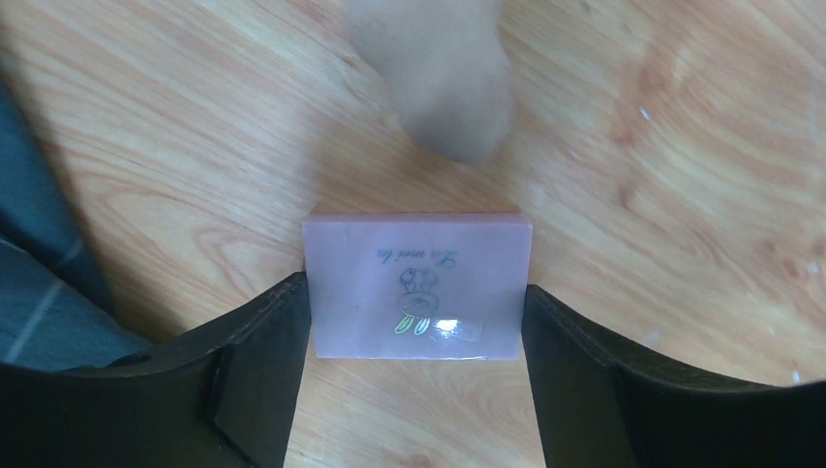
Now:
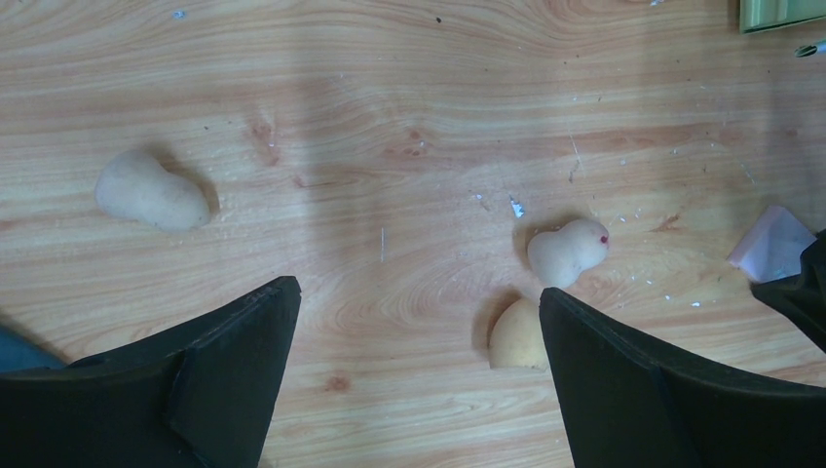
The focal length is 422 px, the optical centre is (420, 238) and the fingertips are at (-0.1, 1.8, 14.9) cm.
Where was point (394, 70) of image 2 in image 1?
out of view
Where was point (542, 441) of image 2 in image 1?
out of view
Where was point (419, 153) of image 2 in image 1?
[797, 277]
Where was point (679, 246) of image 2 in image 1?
out of view
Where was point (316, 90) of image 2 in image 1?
[783, 84]
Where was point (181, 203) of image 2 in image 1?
[496, 113]
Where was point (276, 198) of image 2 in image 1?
[574, 192]
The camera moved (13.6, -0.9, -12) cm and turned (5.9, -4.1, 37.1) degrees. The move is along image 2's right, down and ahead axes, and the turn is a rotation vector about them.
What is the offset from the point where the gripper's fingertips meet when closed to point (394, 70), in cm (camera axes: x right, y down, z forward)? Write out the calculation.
In image 1: out of view, so can't triangulate
Depth by eye ≈ 25.5 cm
Right of the camera = (x - centre x) · depth / focal length = (394 - 420) · 25.5 / 422 = -1.6 cm
Down from the camera = (y - centre y) · depth / focal length = (70 - 238) · 25.5 / 422 = -10.2 cm
Offset = (right, down, depth) - fingertips = (-1.6, -10.2, 25.5) - (-0.1, 1.8, 14.9) = (-1.5, -12.0, 10.6) cm
Between the fingers? no
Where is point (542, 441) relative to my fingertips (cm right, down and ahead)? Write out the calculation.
In image 1: out of view, so can't triangulate
Depth by eye ≈ 32.6 cm
Right of the camera = (x - centre x) · depth / focal length = (542 - 420) · 32.6 / 422 = 9.4 cm
Down from the camera = (y - centre y) · depth / focal length = (441 - 238) · 32.6 / 422 = 15.7 cm
Offset = (right, down, depth) - fingertips = (9.4, 15.7, 32.6) - (-0.1, 1.8, 14.9) = (9.5, 13.9, 17.7) cm
Between the fingers? no
